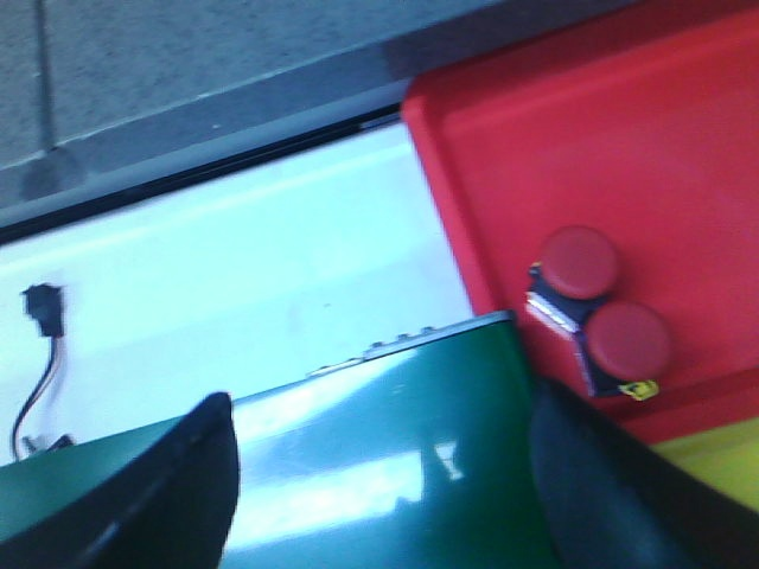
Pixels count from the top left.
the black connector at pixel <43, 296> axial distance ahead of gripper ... 0.277 m.
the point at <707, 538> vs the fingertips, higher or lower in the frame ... Lower.
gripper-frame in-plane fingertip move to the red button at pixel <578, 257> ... Right by 0.096 m, then down by 0.025 m.
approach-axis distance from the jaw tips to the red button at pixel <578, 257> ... 0.176 m.
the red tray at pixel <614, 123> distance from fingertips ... 0.337 m.
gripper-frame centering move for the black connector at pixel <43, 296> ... Left by 0.236 m, then down by 0.090 m.
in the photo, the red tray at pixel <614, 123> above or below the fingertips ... Above.
